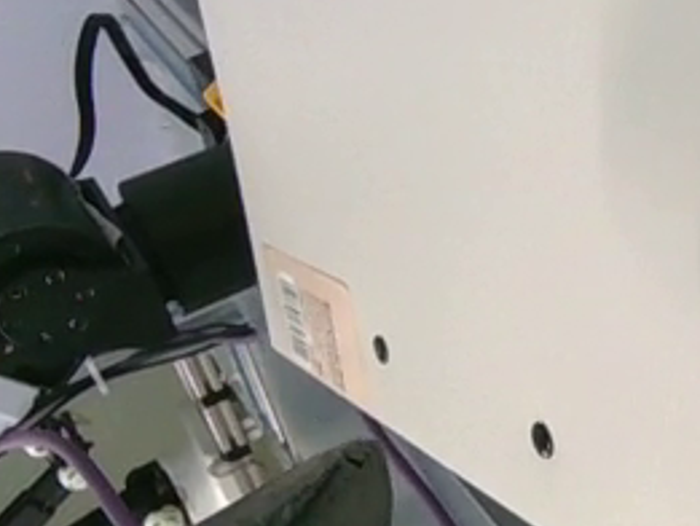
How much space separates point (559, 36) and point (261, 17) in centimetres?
15.7

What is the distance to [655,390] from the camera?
0.672 ft

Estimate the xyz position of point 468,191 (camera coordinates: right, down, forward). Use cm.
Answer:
(2.6, -1.5, 25.4)

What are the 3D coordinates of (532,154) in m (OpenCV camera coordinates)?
(0.035, -0.021, 0.224)

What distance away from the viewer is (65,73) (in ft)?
2.679

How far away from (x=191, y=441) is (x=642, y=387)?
142.0 cm

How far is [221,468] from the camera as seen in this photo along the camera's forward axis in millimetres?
1531

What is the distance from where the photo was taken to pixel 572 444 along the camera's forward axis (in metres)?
0.241

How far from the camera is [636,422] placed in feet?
0.702

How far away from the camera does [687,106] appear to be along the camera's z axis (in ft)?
0.569

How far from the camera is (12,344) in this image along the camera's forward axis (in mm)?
489

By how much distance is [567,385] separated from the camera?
9.29 inches

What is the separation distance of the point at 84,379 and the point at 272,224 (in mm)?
164

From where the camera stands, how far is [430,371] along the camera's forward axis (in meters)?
0.304

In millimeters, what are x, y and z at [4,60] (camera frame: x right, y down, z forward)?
(-201, -122, 795)
